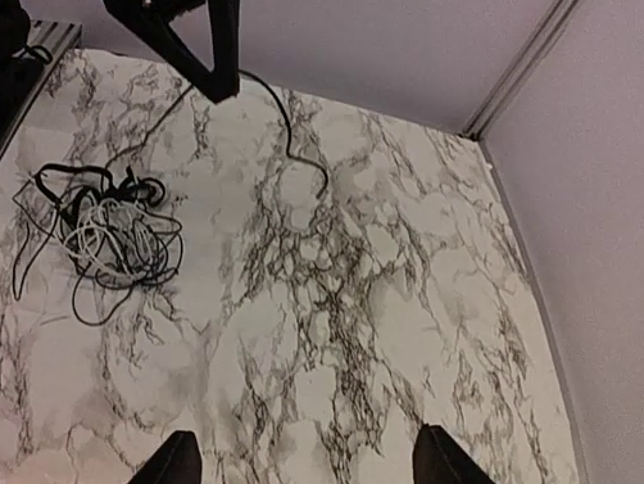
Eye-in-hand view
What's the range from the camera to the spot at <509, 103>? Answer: Depth: 73.5 cm.
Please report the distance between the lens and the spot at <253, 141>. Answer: About 55.0 cm.
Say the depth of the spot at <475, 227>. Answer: That's 61.3 cm.
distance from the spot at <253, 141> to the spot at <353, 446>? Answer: ~37.8 cm
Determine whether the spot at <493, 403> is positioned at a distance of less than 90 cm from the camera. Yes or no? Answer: Yes
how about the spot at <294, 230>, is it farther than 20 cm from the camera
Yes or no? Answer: Yes
